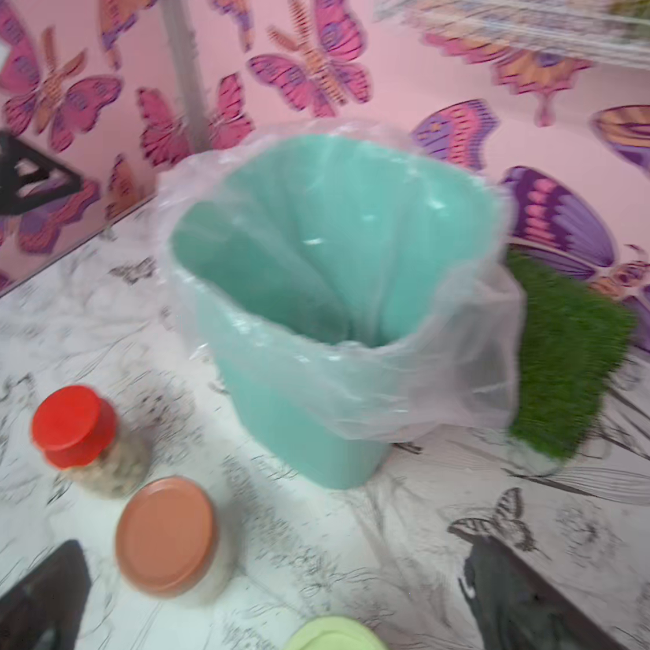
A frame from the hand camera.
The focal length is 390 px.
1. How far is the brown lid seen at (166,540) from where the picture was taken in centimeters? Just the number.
31.2
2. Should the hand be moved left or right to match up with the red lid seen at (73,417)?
left
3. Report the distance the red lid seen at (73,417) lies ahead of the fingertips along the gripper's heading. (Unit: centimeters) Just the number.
22.9
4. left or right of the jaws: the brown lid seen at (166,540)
left
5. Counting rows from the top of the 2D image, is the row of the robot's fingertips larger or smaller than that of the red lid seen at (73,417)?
larger
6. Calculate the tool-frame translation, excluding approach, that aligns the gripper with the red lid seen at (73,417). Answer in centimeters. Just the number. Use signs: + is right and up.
[-19.1, -13.3]
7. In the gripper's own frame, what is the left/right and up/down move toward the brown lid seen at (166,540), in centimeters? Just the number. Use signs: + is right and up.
[-9.1, -18.5]
